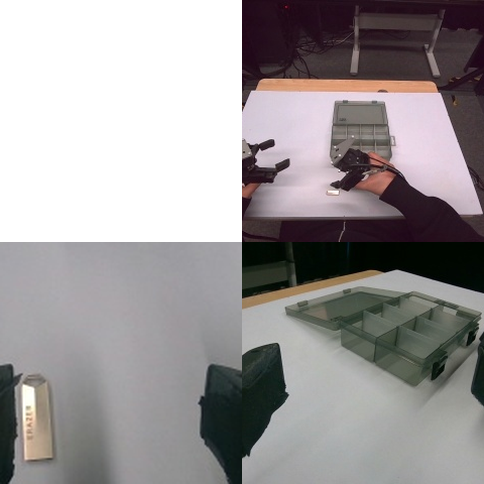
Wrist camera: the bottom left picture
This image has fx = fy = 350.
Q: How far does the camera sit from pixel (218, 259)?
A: 19.5 cm.
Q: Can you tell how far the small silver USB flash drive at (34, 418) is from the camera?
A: 15.4 cm.
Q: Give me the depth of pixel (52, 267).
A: 18.1 cm.
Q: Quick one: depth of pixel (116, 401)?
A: 16.2 cm.
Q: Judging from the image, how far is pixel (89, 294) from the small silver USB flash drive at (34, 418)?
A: 6.8 cm.
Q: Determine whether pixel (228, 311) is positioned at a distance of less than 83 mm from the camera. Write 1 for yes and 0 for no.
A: 0
